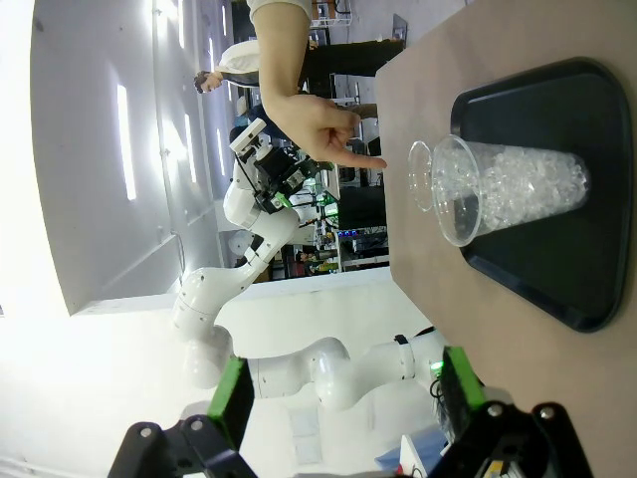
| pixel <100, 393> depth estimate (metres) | 1.3 |
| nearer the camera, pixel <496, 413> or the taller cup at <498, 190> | pixel <496, 413> |
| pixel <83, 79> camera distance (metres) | 2.1 |
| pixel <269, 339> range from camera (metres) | 1.3 |
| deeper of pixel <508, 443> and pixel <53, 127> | pixel <53, 127> |
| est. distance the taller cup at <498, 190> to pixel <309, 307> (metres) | 1.1 |
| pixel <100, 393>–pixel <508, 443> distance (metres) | 1.6 |
